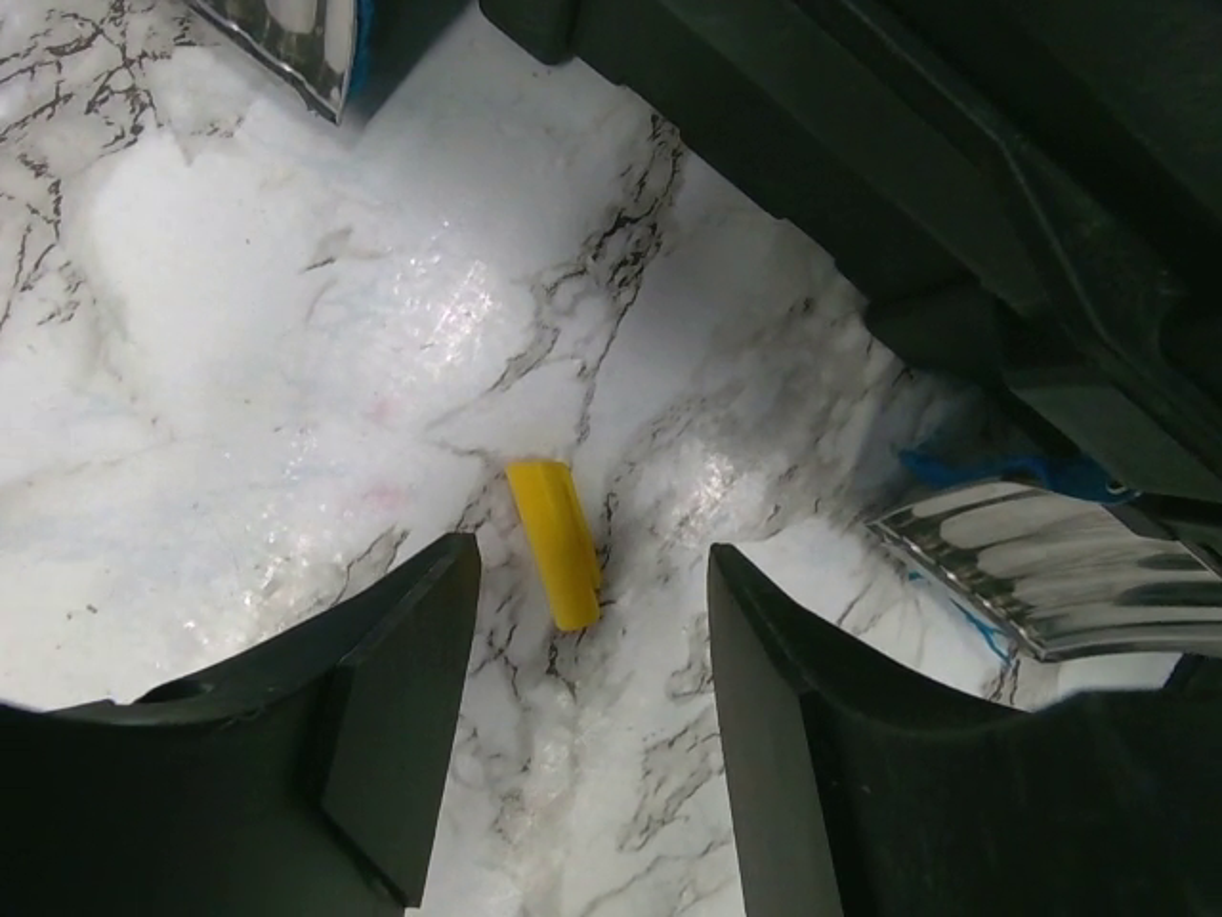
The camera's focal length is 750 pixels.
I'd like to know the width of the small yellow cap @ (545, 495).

About 1.4 centimetres, judging by the image.

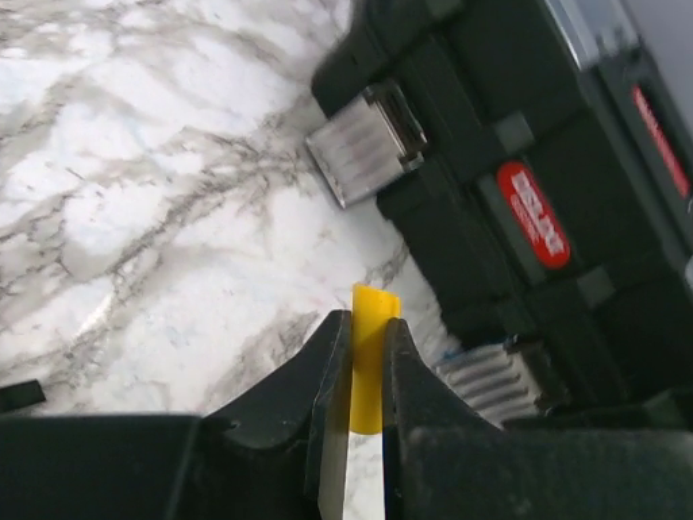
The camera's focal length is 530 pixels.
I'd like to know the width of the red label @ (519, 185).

About 2.4 centimetres, judging by the image.

